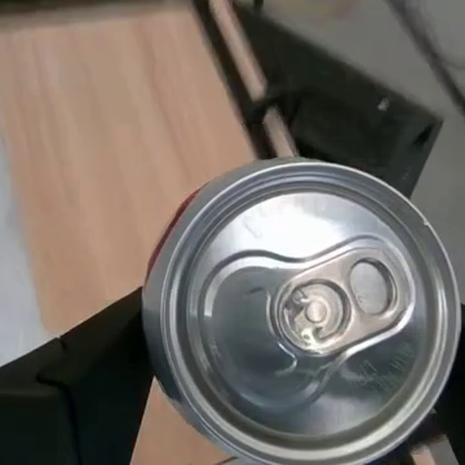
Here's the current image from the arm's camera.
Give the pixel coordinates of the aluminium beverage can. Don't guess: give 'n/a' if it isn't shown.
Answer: <300, 310>
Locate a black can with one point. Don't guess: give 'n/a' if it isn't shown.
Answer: n/a
